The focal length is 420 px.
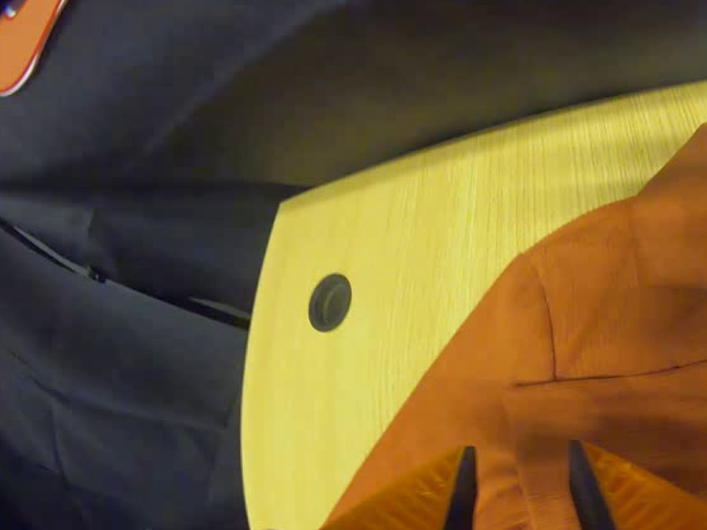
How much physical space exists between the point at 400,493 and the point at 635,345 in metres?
0.136

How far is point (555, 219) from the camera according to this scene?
216mm

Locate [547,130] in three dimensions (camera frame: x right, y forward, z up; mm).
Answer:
(127, 245, 109)

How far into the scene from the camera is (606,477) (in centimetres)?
8.7

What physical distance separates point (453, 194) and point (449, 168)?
0.028 metres

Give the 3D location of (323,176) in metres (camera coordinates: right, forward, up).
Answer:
(-0.032, 0.372, 0.091)

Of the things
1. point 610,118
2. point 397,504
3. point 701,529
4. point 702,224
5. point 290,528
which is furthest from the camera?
point 290,528

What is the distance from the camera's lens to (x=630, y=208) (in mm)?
176

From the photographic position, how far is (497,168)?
26.2 centimetres

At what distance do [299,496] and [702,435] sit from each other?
303 mm

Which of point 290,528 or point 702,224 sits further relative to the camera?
point 290,528

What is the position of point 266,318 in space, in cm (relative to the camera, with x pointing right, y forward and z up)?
(-8.9, 39.4, -5.7)

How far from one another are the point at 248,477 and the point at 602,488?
372 mm

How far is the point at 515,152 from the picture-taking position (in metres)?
0.257

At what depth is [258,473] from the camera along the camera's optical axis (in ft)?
1.126

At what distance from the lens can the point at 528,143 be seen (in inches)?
9.92

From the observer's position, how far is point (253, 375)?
0.381m

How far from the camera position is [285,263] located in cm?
40.2

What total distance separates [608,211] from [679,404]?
123mm

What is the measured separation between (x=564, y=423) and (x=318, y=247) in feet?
0.876

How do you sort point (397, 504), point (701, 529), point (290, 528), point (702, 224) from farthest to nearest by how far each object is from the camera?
point (290, 528)
point (702, 224)
point (397, 504)
point (701, 529)

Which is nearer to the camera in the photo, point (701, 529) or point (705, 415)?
point (701, 529)

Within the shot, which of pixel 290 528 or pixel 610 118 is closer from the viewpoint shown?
pixel 610 118
